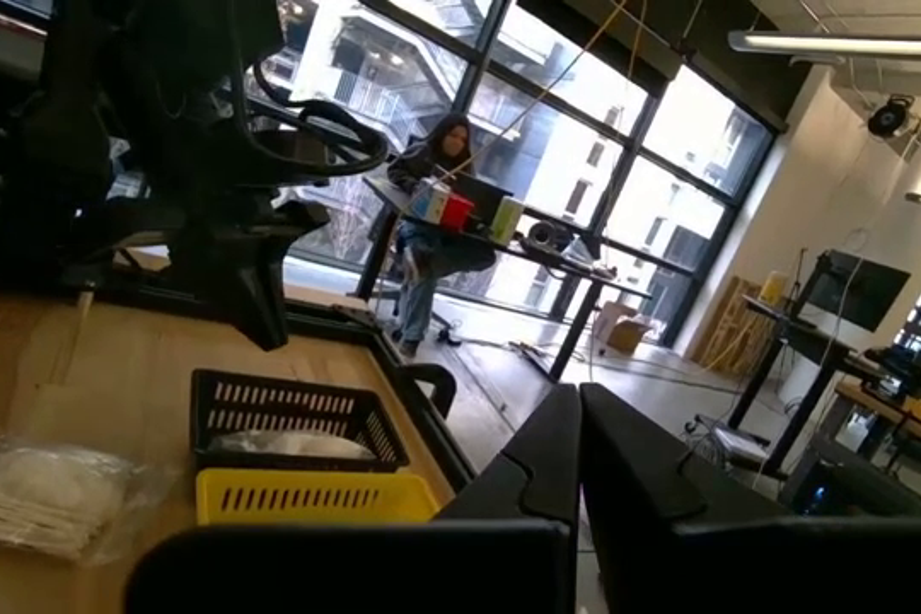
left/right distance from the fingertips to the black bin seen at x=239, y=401 Left: 25.5 cm.
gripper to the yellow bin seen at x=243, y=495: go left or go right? Left.
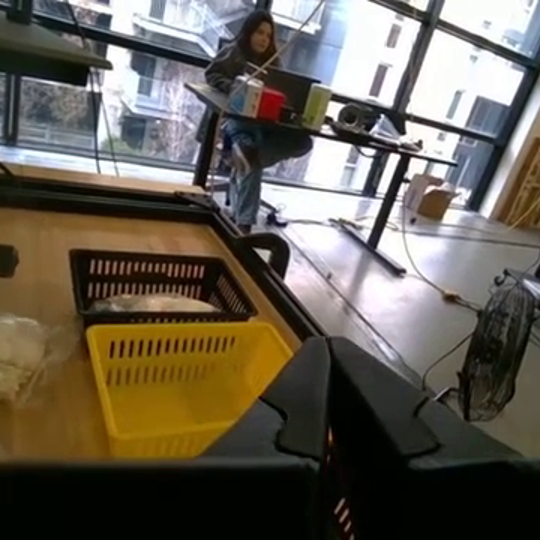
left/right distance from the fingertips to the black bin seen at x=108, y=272 Left: 18.6 cm.
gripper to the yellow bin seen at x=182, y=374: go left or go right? Left.
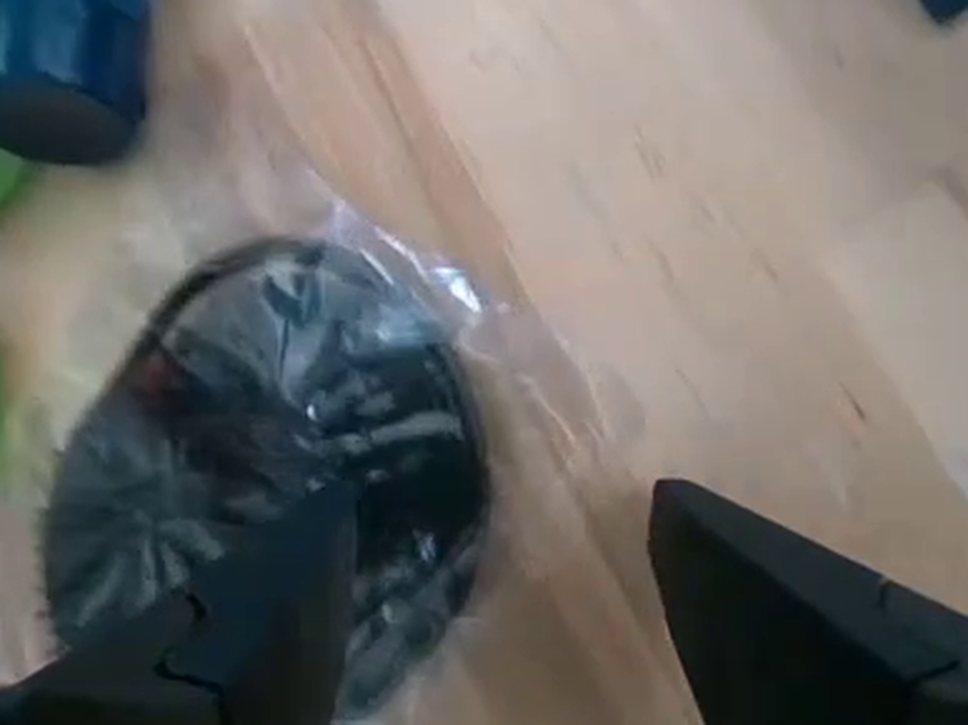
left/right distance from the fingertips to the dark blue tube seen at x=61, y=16 Left: 7.2 cm.
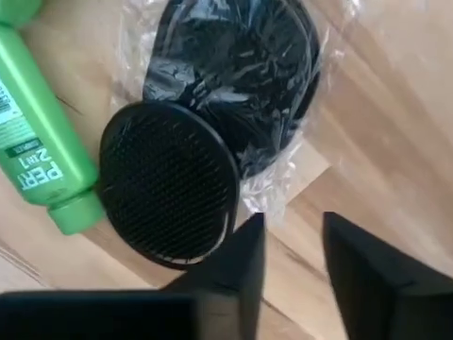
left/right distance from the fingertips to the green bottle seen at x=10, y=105 Left: 11.8 cm.
